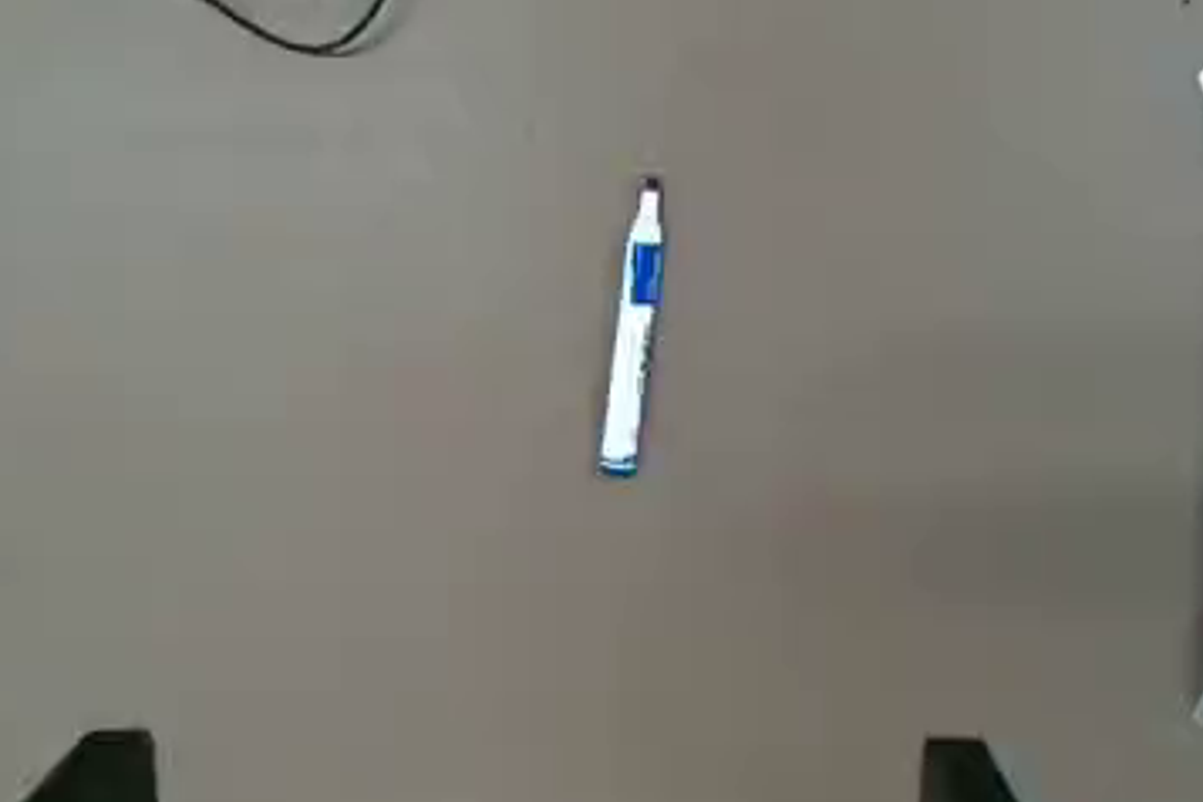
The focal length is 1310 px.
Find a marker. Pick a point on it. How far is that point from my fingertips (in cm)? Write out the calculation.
Where the fingertips would meet: at (546, 756), depth ≈ 15.6 cm
Marker: at (645, 244), depth ≈ 59.2 cm
Ahead = object depth − fingertip depth = 59.2 − 15.6 = 43.6 cm
Right of the fingertips ≈ 2.2 cm
Down from the fingertips ≈ -9.0 cm
Distance = √(ahead² + right² + down²) = √(43.6² + 2.2² + (-9.0)²) = 44.6 cm
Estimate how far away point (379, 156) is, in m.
0.60
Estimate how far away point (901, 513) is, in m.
0.60
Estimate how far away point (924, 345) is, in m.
0.60
